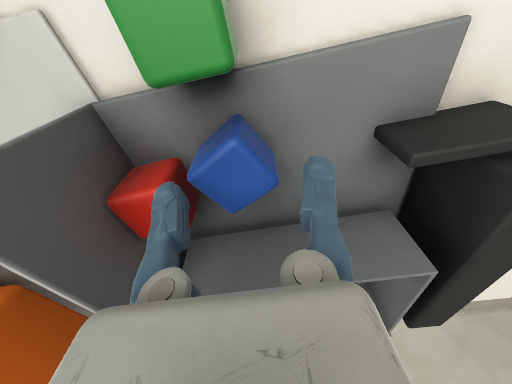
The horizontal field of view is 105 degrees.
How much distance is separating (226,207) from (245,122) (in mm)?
68

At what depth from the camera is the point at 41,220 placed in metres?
0.109

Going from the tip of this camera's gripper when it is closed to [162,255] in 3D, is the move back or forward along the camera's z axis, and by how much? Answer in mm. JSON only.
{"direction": "back", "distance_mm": 41}

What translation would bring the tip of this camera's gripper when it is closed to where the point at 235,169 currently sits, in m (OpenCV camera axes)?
(-0.006, -0.010, 0.011)

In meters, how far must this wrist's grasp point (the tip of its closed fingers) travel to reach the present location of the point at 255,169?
0.017

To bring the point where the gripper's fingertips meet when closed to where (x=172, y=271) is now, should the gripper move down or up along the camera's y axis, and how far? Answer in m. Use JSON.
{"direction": "down", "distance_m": 0.035}

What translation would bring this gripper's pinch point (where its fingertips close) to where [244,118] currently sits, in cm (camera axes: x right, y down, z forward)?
(-0.1, -5.3, 3.4)

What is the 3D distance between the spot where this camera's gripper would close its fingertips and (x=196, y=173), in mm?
36

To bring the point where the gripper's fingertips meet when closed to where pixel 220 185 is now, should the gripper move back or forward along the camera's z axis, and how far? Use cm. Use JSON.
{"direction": "forward", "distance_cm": 1.9}

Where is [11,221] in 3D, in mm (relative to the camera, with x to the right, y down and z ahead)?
(-120, 14, 96)

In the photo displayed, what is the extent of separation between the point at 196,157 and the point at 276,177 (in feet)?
0.209

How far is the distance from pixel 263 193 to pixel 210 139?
2.40 inches

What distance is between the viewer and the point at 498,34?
0.139 meters

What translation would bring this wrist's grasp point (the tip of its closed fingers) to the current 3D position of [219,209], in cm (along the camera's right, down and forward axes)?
(-3.5, 2.6, 10.7)

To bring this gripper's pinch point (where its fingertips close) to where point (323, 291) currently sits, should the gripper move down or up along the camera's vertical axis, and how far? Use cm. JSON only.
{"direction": "down", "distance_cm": 2.8}

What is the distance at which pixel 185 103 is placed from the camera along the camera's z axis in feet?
0.507

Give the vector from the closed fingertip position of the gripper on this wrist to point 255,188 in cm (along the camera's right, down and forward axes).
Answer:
(0.8, 0.3, 2.2)

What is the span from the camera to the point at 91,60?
14.2cm

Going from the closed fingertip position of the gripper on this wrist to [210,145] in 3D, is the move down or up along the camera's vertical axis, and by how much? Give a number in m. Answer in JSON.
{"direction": "up", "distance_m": 0.029}

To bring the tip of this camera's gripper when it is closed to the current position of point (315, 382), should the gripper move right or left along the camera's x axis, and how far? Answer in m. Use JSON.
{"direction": "right", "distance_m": 0.018}
